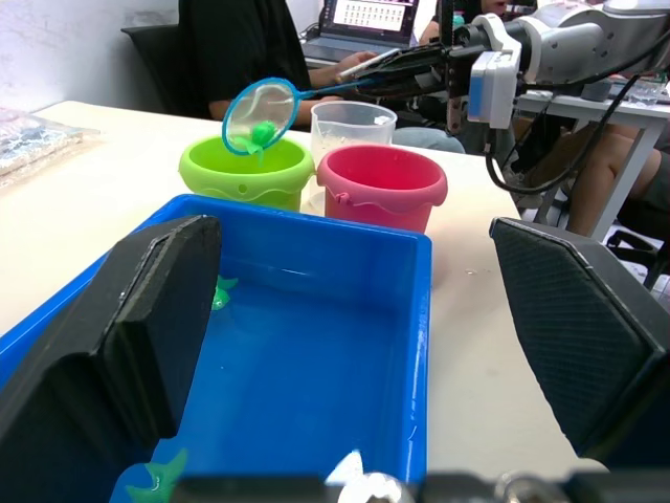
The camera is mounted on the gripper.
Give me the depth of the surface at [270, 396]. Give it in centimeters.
The surface at [270, 396] sits about 24.4 centimeters away.
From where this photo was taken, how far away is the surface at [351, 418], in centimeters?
Around 23.8 centimeters.
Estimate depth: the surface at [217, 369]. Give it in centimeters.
It's about 25.7 centimeters away.
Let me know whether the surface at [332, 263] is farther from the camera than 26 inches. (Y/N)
N
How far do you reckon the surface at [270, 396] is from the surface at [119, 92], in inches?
Around 33.1 inches.
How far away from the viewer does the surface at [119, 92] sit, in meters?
I'd say 0.851 meters.
